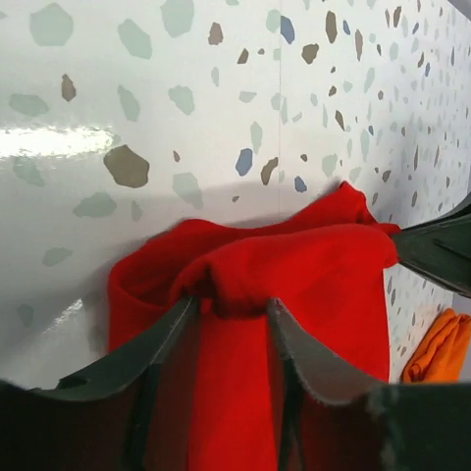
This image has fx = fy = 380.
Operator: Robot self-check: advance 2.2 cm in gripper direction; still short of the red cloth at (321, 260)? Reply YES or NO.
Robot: YES
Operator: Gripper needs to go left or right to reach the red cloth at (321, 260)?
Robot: Right
